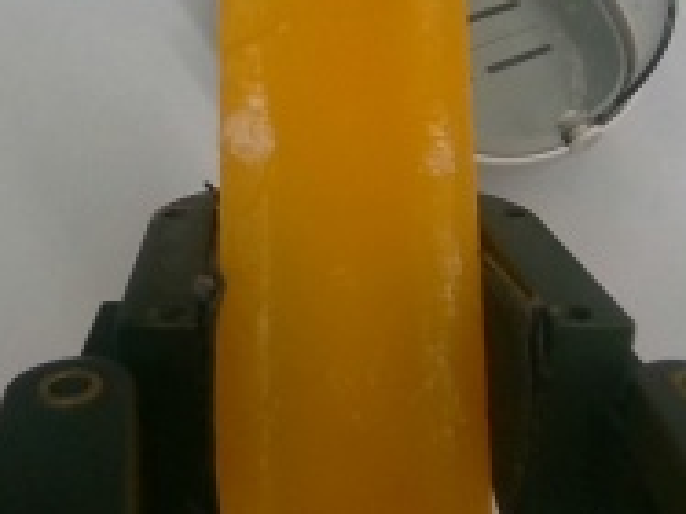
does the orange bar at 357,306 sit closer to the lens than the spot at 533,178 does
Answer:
Yes
